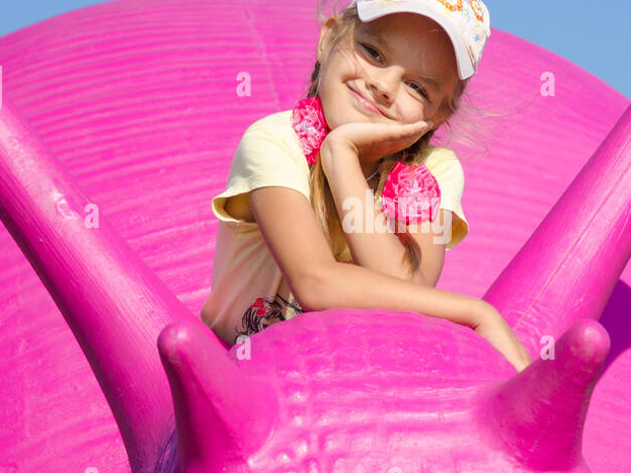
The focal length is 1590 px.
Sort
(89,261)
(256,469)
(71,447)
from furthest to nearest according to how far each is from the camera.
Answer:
(71,447)
(89,261)
(256,469)

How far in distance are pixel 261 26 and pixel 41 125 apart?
666mm

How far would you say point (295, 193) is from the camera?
2365 mm

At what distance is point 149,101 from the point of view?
140 inches

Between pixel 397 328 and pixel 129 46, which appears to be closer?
pixel 397 328

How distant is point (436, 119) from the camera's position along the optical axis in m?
2.57

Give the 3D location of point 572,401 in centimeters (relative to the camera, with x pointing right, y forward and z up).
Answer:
(29, 177, -18)

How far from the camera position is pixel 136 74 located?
368cm

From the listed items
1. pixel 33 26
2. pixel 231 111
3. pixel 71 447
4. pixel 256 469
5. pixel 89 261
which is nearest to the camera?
pixel 256 469

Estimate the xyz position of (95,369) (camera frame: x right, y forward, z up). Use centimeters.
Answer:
(-30, 221, -18)

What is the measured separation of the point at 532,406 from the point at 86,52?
2.27 metres

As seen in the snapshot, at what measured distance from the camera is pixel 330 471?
6.00 ft

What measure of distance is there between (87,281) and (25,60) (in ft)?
5.92

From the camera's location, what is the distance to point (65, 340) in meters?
3.03

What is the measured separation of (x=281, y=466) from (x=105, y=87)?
1948 millimetres

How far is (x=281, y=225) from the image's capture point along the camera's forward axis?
2.34 m

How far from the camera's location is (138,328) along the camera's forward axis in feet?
7.09

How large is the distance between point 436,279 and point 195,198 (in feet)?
2.60

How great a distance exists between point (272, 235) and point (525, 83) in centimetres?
173

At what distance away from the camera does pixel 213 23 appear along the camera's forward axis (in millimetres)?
3932

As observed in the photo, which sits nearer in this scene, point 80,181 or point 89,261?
point 89,261

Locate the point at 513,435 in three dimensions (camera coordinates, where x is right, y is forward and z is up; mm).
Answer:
(227, 1822, -229)

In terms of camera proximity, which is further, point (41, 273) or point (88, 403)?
point (88, 403)
